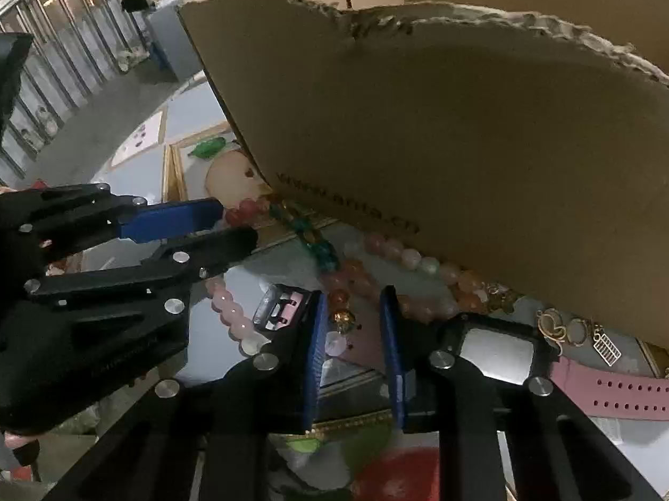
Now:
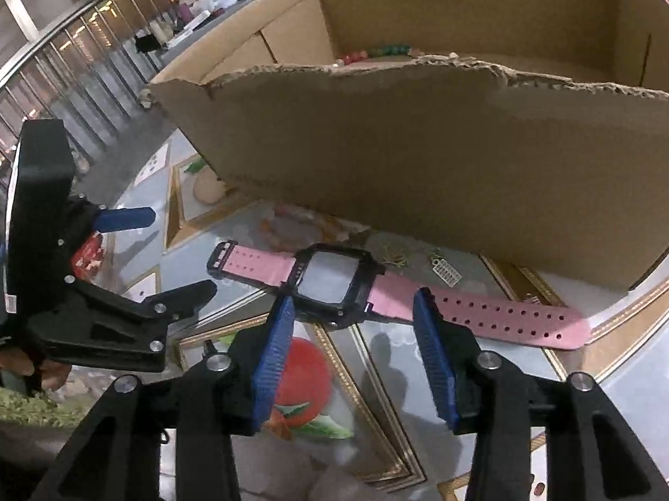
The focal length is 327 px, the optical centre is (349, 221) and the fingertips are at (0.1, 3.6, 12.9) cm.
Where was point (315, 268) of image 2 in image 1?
[475, 347]
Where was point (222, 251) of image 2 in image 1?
[281, 305]
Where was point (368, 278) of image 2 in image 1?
[545, 365]
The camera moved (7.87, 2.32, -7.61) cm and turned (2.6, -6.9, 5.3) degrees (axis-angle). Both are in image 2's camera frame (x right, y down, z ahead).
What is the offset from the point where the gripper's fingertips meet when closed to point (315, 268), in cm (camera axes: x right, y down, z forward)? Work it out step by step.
In image 1: (475, 347)
Lens distortion: noticeable, but triangulation still works here
Without the rotation = (475, 347) rotated by (-2.6, 6.9, -5.3) degrees = (539, 357)
Disparity in x = 539 − 315 = 224 px
Pixels from centre = 539 − 349 = 190 px
Depth = (focal length × move right − pixels from centre × move ahead) / disparity = (327 × 7.87 − 190 × (-7.61)) / 224 = (2573.49 − (-1445.9)) / 224 = 4019.39 / 224 = 17.9 cm
Right of the camera = (x − centre x) × depth / focal length = (315 − 349) × 17.9 / 327 = -1.9 cm
Down from the camera = (y − centre y) × depth / focal length = (268 − 221) × 17.9 / 327 = 2.6 cm
Offset = (right, down, depth) − fingertips = (-1.9, 2.6, 17.9) − (0.1, 3.6, 12.9) = (-2.0, -1.0, 5.0) cm
Would closing now pinch that exact spot? no
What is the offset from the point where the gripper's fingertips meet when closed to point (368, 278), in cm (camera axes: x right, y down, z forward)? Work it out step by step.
In image 1: (545, 365)
Lens distortion: too large to triangulate
Estimated depth ≈ 16.2 cm
Right of the camera = (x − centre x) × depth / focal length = (368 − 349) × 16.2 / 327 = 0.9 cm
Down from the camera = (y − centre y) × depth / focal length = (278 − 221) × 16.2 / 327 = 2.8 cm
Offset = (right, down, depth) − fingertips = (0.9, 2.8, 16.2) − (0.1, 3.6, 12.9) = (0.8, -0.8, 3.3) cm
Would closing now pinch that exact spot? no
